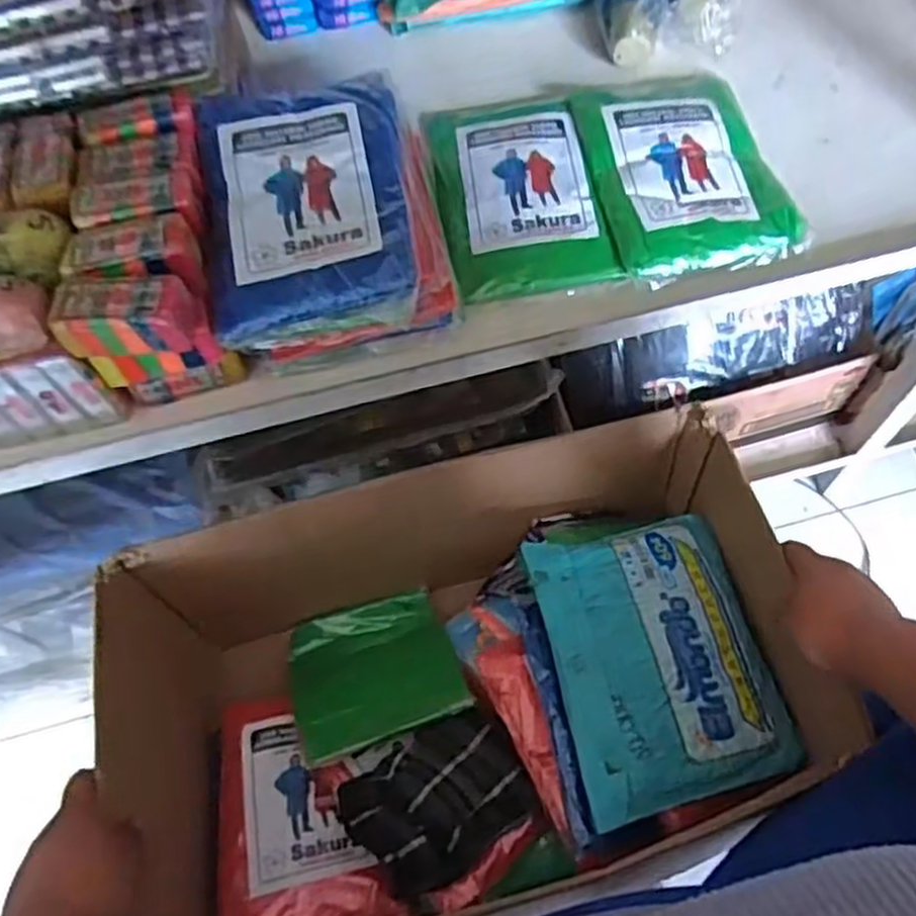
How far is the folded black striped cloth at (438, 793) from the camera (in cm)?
61.3
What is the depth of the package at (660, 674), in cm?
64.0
